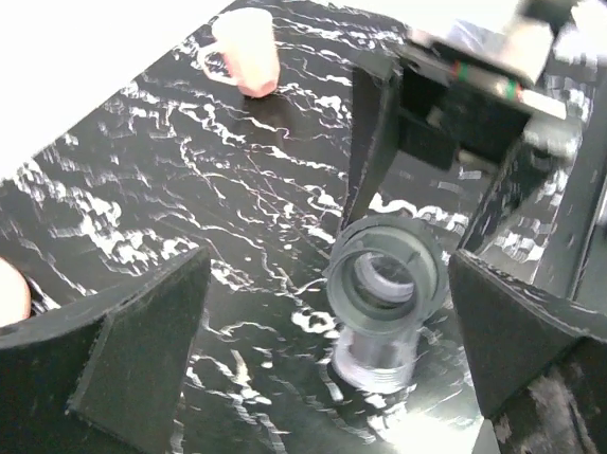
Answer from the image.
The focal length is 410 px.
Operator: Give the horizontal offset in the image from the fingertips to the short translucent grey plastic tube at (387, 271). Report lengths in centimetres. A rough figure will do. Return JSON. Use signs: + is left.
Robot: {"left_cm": -3}
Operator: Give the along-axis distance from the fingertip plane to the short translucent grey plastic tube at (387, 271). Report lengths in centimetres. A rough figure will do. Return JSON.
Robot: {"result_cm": 5}
